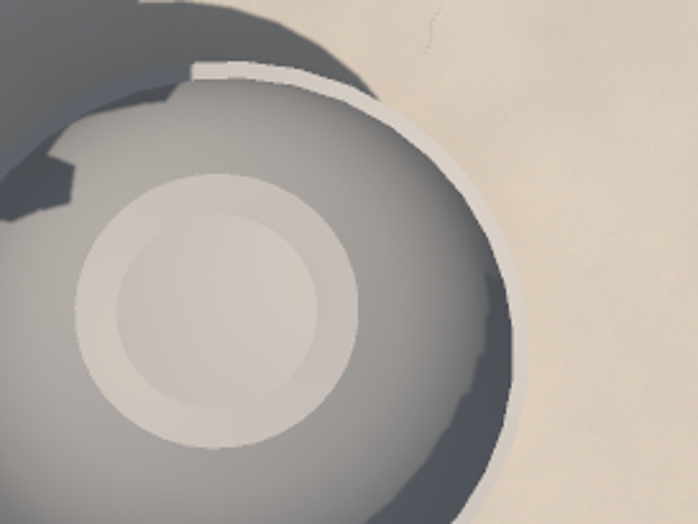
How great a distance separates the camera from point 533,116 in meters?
0.289

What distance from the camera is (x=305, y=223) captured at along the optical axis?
0.927 ft

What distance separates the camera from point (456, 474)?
0.873 ft

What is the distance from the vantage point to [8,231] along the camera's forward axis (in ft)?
0.838

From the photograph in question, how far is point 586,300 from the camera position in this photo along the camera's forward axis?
0.300 metres

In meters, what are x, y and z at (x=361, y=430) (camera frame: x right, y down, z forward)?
(0.003, 0.037, 0.287)

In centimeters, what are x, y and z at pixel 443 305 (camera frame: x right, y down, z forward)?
(2.0, 0.9, 27.4)

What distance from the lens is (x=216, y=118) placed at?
262mm

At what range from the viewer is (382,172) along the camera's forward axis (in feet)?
0.872

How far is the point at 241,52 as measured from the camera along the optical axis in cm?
27.7
